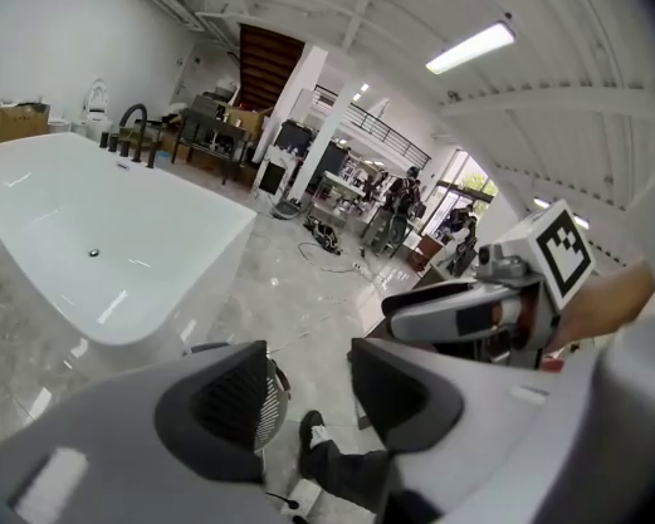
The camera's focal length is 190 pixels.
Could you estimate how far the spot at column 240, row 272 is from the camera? I'd estimate 1.242 m.
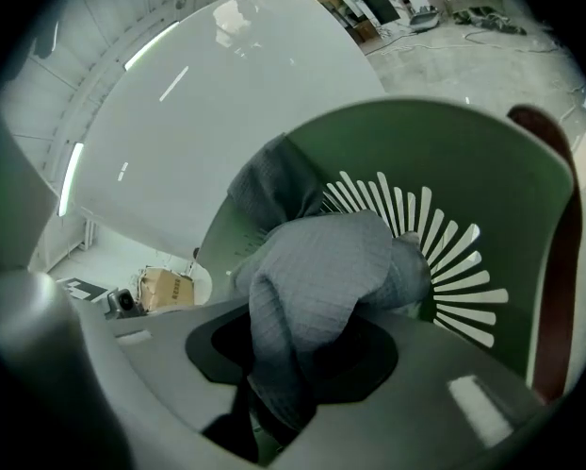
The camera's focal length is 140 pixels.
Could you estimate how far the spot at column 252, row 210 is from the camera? I'd estimate 0.205 m.
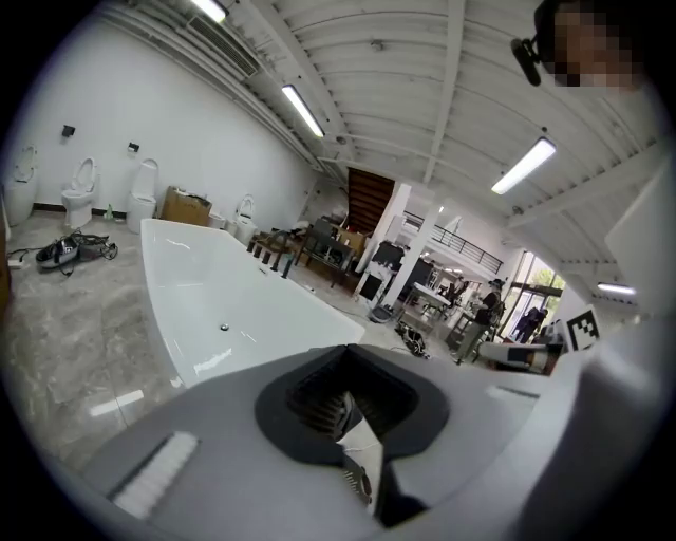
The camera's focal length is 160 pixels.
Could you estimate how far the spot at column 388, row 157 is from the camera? I'd estimate 2.798 m.
